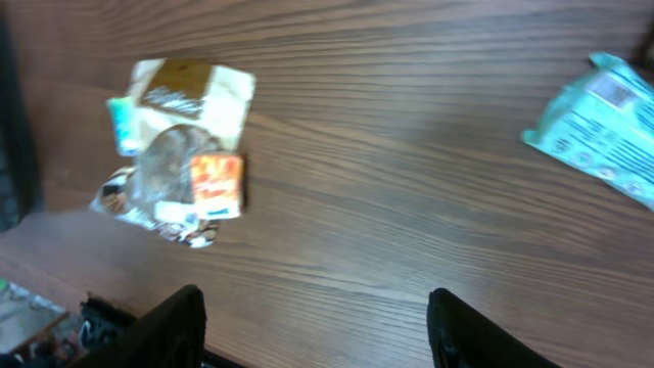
Input: Horizontally speaking, is the green packet at pixel column 594, row 132 right of the tool tip?
Output: Yes
Input: Camera distance of the green packet at pixel column 594, row 132? Roughly is fine.
Output: 24cm
